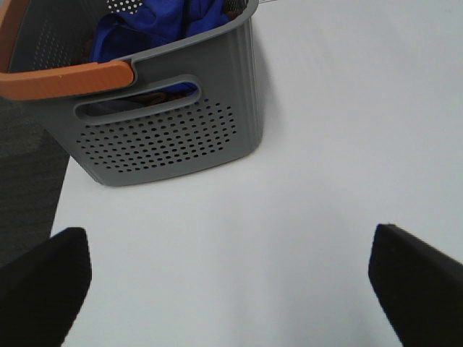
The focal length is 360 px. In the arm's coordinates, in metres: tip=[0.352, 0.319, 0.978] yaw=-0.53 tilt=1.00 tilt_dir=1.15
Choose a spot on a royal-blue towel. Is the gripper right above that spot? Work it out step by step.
Royal-blue towel: pixel (155, 22)
Going straight down, the gripper lands: below the image
Offset right in the image ≈ -0.126 m
Offset up in the image ≈ 0.399 m
Image right, in the arm's axes = (cos(yaw), sin(yaw)) = (cos(-0.53), sin(-0.53)) = (0.863, -0.506)
Image up, in the arm's axes = (-sin(yaw), cos(yaw)) = (0.506, 0.863)
Move = offset right * image right + offset up * image up = -0.126 * (0.863, -0.506) + 0.399 * (0.506, 0.863) = (0.093, 0.408) m
Goal = tip + move = (0.352, 0.319) + (0.093, 0.408) = (0.445, 0.727) m
Distance to move = sqrt(0.093^2 + 0.408^2) = 0.418 m
Lined up (within 0.02 m)? 0.418 >= 0.02, so no
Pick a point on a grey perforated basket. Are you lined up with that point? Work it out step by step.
Grey perforated basket: pixel (166, 137)
Going straight down, the gripper lands: below the image
Offset right in the image ≈ -0.092 m
Offset up in the image ≈ 0.201 m
Image right, in the arm's axes = (cos(yaw), sin(yaw)) = (cos(-0.53), sin(-0.53)) = (0.863, -0.506)
Image up, in the arm's axes = (-sin(yaw), cos(yaw)) = (0.506, 0.863)
Move = offset right * image right + offset up * image up = -0.092 * (0.863, -0.506) + 0.201 * (0.506, 0.863) = (0.022, 0.220) m
Goal = tip + move = (0.352, 0.319) + (0.022, 0.220) = (0.374, 0.539) m
Distance to move = sqrt(0.022^2 + 0.220^2) = 0.221 m
Lined up (within 0.02 m)? 0.221 >= 0.02, so no
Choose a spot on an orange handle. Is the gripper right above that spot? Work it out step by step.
Orange handle: pixel (68, 79)
Going straight down, the gripper lands: below the image
Offset right in the image ≈ -0.145 m
Offset up in the image ≈ 0.185 m
Image right, in the arm's axes = (cos(yaw), sin(yaw)) = (cos(-0.53), sin(-0.53)) = (0.863, -0.506)
Image up, in the arm's axes = (-sin(yaw), cos(yaw)) = (0.506, 0.863)
Move = offset right * image right + offset up * image up = -0.145 * (0.863, -0.506) + 0.185 * (0.506, 0.863) = (-0.032, 0.233) m
Goal = tip + move = (0.352, 0.319) + (-0.032, 0.233) = (0.320, 0.552) m
Distance to move = sqrt((-0.032)^2 + 0.233^2) = 0.235 m
Lined up (within 0.02 m)? 0.235 >= 0.02, so no
